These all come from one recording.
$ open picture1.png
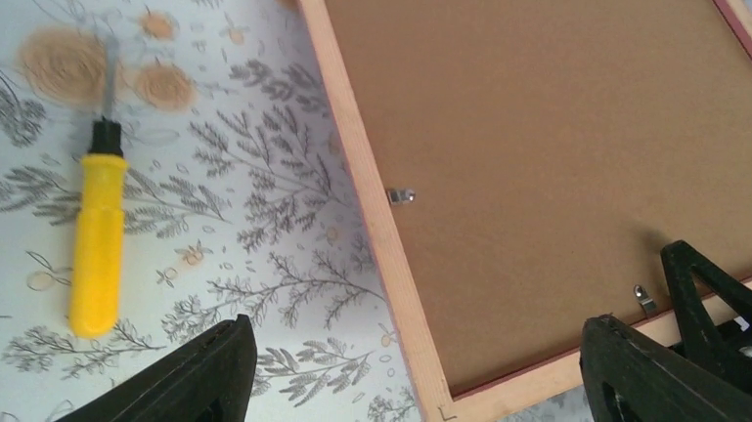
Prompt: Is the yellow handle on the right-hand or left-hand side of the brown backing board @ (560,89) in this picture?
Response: Left

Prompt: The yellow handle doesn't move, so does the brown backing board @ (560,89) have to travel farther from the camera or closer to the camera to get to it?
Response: Closer

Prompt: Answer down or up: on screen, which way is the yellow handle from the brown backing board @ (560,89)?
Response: Down

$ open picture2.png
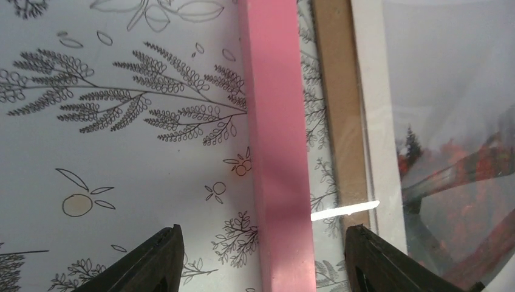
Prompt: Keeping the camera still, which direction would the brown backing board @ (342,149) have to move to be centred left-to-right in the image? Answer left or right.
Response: Left

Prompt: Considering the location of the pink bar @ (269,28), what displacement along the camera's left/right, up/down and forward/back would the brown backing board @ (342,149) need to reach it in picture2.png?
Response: 4.3 centimeters to the left, 5.1 centimeters up and 3.8 centimeters back

